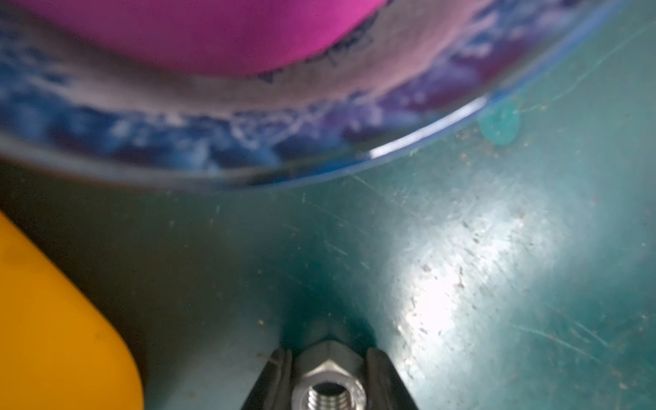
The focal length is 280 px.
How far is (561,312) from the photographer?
89 mm

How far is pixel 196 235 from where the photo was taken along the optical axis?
0.086 m

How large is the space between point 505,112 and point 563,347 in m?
0.074

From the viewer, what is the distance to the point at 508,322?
0.090m

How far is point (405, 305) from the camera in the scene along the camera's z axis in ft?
0.294

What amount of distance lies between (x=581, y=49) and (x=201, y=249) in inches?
4.67

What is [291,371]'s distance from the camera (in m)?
0.090

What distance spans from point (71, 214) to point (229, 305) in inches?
2.08

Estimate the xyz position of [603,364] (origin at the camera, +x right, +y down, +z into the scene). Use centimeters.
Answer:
(9.1, 4.9, 9.2)

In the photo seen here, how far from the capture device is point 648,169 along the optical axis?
0.080 metres

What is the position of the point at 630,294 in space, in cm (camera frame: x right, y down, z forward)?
(9.4, 2.6, 8.8)

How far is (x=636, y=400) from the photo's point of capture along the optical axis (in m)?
0.095

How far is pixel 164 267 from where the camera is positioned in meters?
0.088

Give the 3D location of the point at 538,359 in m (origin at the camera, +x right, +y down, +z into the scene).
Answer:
(0.069, 0.048, 0.092)

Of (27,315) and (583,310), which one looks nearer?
(27,315)

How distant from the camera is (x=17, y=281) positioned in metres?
0.070

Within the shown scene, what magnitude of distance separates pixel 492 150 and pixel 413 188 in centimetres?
2.4

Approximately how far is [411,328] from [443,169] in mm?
48

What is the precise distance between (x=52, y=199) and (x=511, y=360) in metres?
0.150

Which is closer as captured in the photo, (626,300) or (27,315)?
(27,315)
